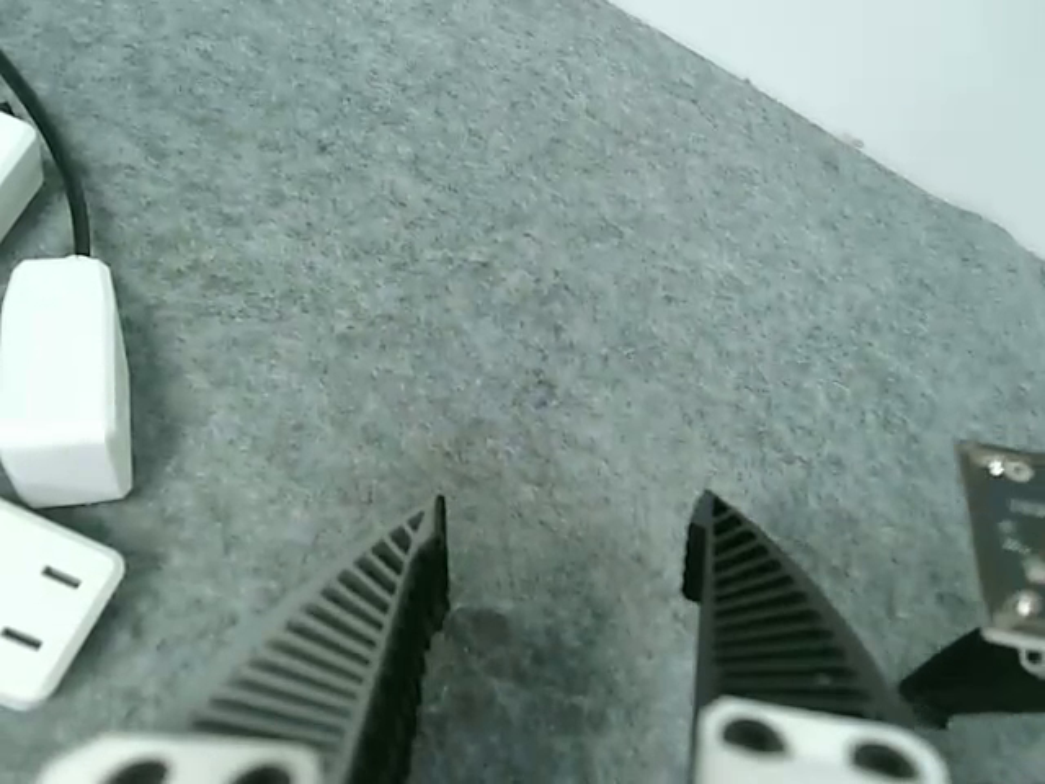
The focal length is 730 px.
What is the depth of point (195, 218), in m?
0.22
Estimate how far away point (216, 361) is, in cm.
19.6
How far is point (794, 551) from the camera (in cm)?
25.4
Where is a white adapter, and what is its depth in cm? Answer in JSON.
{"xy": [62, 360], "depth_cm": 15.0}
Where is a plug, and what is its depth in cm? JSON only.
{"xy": [30, 180], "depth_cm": 18.6}
